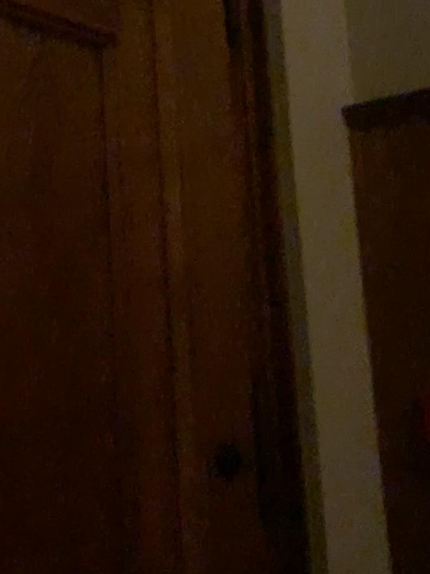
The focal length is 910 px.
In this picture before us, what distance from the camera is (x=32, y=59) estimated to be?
154 centimetres

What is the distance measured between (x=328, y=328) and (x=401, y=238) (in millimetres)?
307

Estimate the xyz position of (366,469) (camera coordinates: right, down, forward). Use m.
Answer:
(0.36, 0.43, 2.22)

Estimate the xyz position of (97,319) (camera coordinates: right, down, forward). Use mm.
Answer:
(-206, 56, 1624)

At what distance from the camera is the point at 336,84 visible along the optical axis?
7.36 feet

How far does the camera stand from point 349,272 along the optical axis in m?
2.23

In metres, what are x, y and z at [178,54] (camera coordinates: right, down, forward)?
(-0.08, -0.48, 1.85)

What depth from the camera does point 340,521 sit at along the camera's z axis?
6.99 ft

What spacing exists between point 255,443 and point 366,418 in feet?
1.26

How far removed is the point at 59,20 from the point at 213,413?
81 centimetres

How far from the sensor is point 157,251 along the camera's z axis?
1753 millimetres

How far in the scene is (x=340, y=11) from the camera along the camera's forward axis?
2.31 metres

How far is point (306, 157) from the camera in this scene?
6.91 feet

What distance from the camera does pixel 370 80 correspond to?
231 centimetres

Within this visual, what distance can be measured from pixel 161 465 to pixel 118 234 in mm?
430

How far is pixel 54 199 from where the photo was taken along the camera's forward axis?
61.3 inches
